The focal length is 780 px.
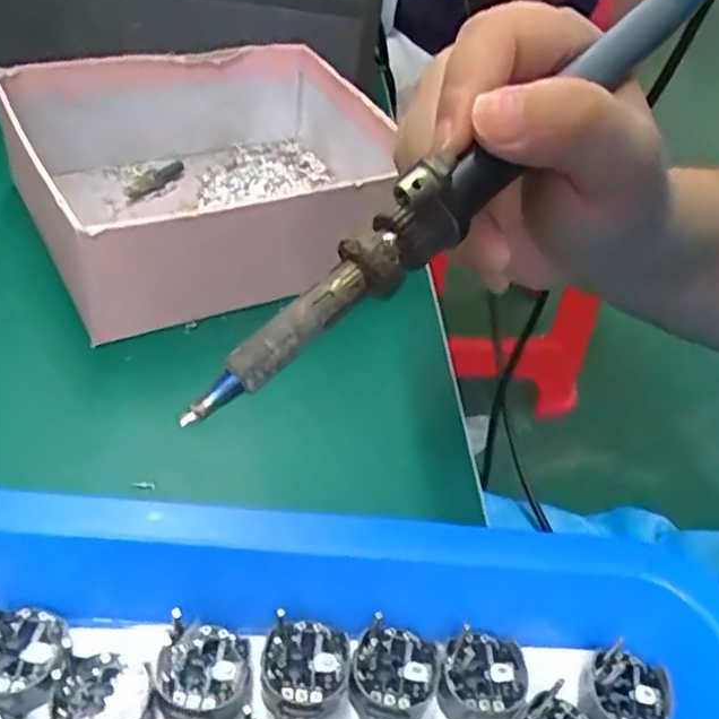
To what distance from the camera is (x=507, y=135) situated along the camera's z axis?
0.214 meters

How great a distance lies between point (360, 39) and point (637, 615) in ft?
1.070

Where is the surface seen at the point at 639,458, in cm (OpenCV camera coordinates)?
(43.3, 15.3, 119.0)

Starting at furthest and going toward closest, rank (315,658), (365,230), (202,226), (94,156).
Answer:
(94,156) > (365,230) > (202,226) > (315,658)

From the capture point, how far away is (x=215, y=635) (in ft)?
0.743

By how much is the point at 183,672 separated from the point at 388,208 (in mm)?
212

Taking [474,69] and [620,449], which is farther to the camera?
[620,449]

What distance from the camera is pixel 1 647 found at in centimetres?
21.5

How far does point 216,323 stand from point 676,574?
0.206m

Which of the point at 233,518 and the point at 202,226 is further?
the point at 202,226

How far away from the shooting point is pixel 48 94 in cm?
36.9

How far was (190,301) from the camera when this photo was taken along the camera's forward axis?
0.328 meters

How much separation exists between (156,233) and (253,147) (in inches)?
6.30

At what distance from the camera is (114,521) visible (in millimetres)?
225

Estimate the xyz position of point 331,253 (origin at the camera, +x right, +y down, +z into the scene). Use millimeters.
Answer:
(-12, -47, 349)

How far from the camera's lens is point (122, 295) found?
12.10 inches

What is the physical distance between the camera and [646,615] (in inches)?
9.37

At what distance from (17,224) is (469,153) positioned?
243mm

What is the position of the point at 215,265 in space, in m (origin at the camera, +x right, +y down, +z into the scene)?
(-0.058, -0.038, 0.320)

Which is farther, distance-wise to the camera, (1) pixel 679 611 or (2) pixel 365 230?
(2) pixel 365 230

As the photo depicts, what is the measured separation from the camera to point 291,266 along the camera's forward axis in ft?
1.122

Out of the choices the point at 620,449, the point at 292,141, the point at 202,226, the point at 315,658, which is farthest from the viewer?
the point at 620,449
